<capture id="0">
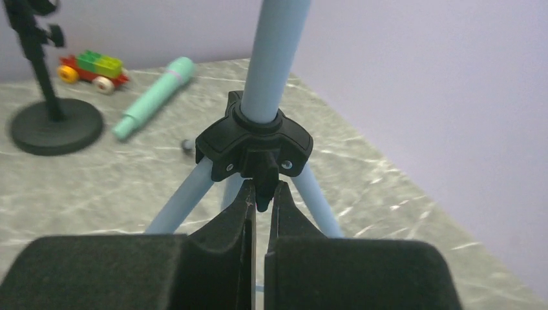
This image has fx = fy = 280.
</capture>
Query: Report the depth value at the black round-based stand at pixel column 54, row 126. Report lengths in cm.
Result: 39.8
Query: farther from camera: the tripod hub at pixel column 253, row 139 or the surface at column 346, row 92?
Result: surface at column 346, row 92
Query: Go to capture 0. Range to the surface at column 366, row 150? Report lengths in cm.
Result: 58.0
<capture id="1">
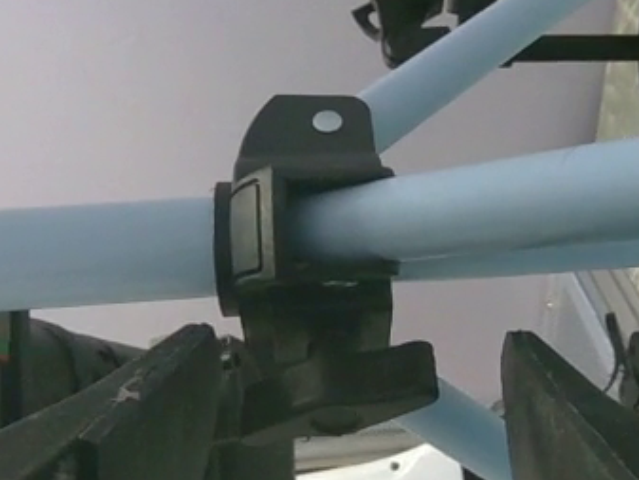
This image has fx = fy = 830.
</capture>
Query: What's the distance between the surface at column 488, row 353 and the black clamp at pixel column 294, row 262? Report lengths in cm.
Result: 73.4
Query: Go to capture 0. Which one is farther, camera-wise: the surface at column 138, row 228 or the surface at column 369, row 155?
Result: surface at column 369, row 155
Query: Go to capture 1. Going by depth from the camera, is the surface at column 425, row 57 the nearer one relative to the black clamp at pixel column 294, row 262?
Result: No
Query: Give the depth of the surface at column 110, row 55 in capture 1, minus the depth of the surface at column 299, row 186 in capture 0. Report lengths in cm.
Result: 47.8
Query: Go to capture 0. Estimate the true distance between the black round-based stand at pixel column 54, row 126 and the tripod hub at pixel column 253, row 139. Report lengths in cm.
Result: 40.5
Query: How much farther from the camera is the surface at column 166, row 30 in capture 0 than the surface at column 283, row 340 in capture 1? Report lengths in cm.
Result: 45.1
